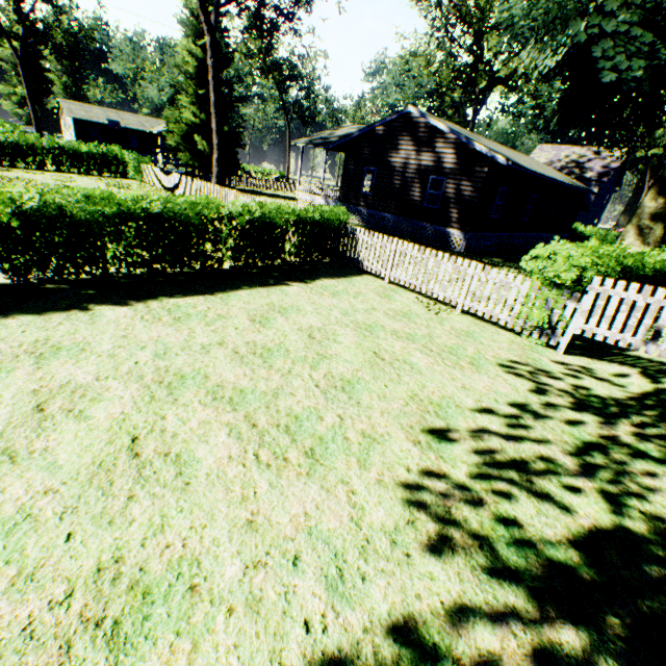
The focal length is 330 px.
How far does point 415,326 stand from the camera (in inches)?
304

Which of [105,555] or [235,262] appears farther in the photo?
[235,262]

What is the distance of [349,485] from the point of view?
11.4 feet

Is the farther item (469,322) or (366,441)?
(469,322)

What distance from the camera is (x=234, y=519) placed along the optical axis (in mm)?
2965

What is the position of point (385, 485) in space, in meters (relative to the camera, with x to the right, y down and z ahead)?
(0.56, 1.62, 3.54)

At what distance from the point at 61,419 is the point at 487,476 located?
4860mm

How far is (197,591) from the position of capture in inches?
96.1

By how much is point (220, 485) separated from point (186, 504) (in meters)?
0.33

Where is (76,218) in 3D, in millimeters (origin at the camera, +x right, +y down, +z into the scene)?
(-4878, -2187, 6332)

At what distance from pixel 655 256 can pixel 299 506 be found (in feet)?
54.6

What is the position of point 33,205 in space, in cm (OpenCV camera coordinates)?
(-538, -229, 599)

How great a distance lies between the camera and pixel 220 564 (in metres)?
2.62

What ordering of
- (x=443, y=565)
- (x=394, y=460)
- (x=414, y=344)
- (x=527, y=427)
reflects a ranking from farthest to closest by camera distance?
(x=414, y=344) > (x=527, y=427) > (x=394, y=460) > (x=443, y=565)

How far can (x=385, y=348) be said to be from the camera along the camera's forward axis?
21.2 feet

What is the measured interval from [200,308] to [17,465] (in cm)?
411

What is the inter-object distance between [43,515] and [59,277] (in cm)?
539

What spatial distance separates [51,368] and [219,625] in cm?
398

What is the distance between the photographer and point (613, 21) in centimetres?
1462

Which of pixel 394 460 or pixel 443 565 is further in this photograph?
pixel 394 460

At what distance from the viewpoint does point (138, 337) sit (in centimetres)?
547

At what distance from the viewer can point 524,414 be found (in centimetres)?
512

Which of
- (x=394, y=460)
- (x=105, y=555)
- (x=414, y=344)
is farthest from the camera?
(x=414, y=344)
